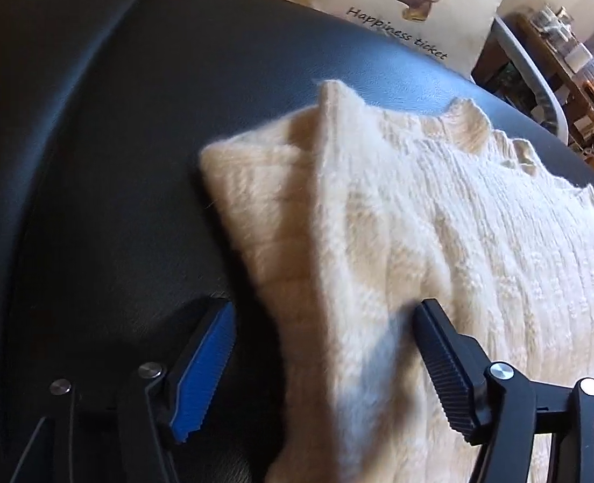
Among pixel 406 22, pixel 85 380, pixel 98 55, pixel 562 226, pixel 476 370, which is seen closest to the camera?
pixel 476 370

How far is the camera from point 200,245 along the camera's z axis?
0.444ft

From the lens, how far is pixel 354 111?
0.15 metres

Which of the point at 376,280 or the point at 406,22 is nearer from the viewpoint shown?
the point at 376,280

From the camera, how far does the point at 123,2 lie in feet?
0.59

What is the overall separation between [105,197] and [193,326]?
0.07 metres

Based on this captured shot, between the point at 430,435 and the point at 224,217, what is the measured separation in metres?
0.12

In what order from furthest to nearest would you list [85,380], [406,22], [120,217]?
[406,22]
[120,217]
[85,380]

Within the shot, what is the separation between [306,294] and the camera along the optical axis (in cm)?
11.0

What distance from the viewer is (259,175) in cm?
13.1

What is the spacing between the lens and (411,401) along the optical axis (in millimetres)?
100

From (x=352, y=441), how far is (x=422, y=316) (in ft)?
0.16

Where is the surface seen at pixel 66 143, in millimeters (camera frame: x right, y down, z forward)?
(-116, -46, 131)

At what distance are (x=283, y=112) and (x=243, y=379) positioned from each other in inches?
5.62

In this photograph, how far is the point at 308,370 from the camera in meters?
0.10

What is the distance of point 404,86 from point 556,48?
3.941ft

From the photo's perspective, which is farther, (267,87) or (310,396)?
(267,87)

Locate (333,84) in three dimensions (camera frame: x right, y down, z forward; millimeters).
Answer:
(17, -79, 153)

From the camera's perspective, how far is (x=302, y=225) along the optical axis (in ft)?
0.39

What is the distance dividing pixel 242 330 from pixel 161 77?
0.15m

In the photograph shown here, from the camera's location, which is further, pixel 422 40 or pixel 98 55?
pixel 422 40

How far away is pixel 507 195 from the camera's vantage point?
0.18 meters

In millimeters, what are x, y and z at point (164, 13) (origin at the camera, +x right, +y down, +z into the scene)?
(-102, -164, 187)
